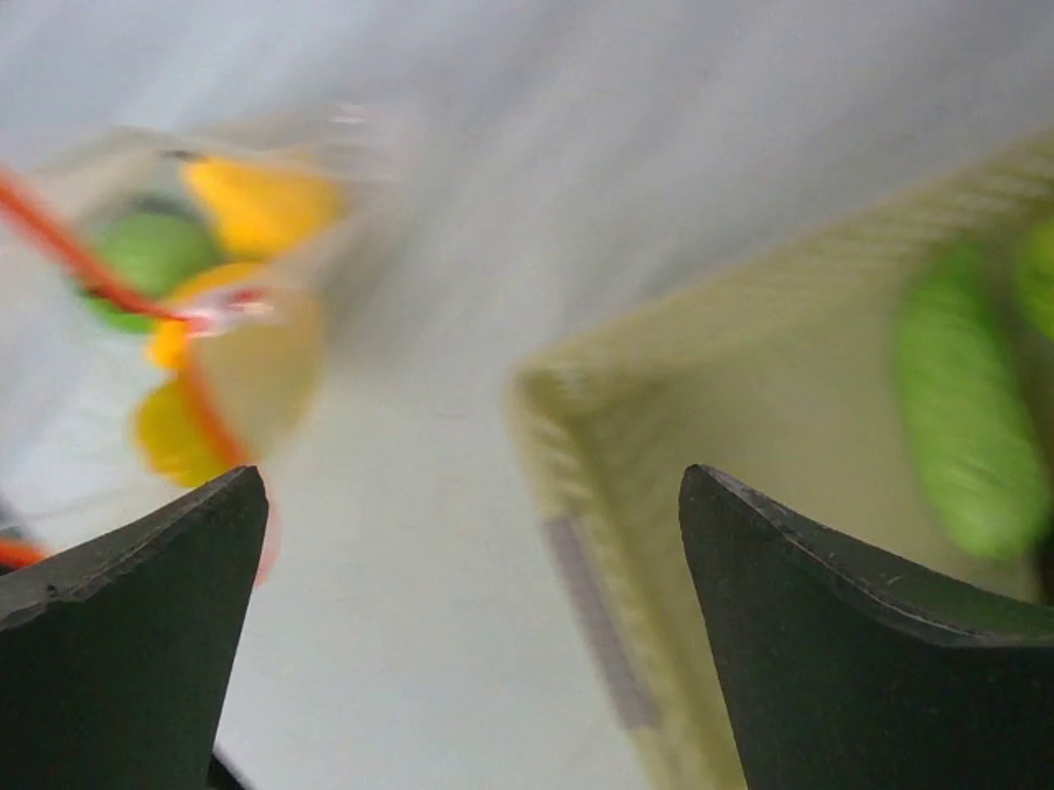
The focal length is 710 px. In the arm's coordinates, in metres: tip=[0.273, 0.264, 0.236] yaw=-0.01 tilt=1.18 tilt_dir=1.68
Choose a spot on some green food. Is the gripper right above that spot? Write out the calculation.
Green food: pixel (979, 464)
Spot straight below the gripper: (573, 535)
Error right in the picture ≈ 0.154 m
Error up in the picture ≈ 0.026 m
Picture right, in the arm's axes = (cos(yaw), sin(yaw)) = (cos(-0.01), sin(-0.01)) = (1.000, -0.010)
Picture up, in the arm's axes = (-sin(yaw), cos(yaw)) = (0.010, 1.000)
Move = error right * picture right + error up * picture up = 0.154 * (1.000, -0.010) + 0.026 * (0.010, 1.000) = (0.154, 0.024) m
Goal = tip + move = (0.273, 0.264) + (0.154, 0.024) = (0.427, 0.288) m
Distance to move = sqrt(0.154^2 + 0.024^2) = 0.156 m
Lined up (within 0.02 m)? 0.156 >= 0.02, so no
